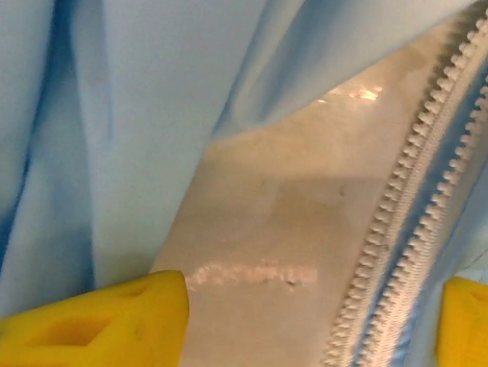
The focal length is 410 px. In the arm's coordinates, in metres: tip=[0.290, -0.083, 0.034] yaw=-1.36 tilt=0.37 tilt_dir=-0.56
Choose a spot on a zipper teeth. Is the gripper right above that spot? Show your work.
Zipper teeth: pixel (414, 264)
Where the gripper would land: (286, 250)
Offset right in the image ≈ 0.038 m
Offset up in the image ≈ -0.006 m
Image right, in the arm's axes = (cos(yaw), sin(yaw)) = (cos(-1.36), sin(-1.36)) = (0.209, -0.978)
Image up, in the arm's axes = (-sin(yaw), cos(yaw)) = (0.978, 0.209)
Move = offset right * image right + offset up * image up = 0.038 * (0.209, -0.978) + (-0.006) * (0.978, 0.209) = (0.002, -0.038) m
Goal = tip + move = (0.290, -0.083) + (0.002, -0.038) = (0.292, -0.121) m
Length of the move = sqrt(0.002^2 + (-0.038)^2) = 0.038 m
Lined up (within 0.02 m)? 0.038 >= 0.02, so no
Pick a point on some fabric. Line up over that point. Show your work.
Fabric: pixel (266, 19)
Where the gripper would land: (286, 250)
Offset right in the image ≈ -0.008 m
Offset up in the image ≈ 0.061 m
Image right, in the arm's axes = (cos(yaw), sin(yaw)) = (cos(-1.36), sin(-1.36)) = (0.209, -0.978)
Image up, in the arm's axes = (-sin(yaw), cos(yaw)) = (0.978, 0.209)
Move = offset right * image right + offset up * image up = -0.008 * (0.209, -0.978) + 0.061 * (0.978, 0.209) = (0.058, 0.021) m
Goal = tip + move = (0.290, -0.083) + (0.058, 0.021) = (0.348, -0.062) m
Length of the move = sqrt(0.058^2 + 0.021^2) = 0.062 m
Lined up already (within 0.02 m)? 0.062 >= 0.02, so no
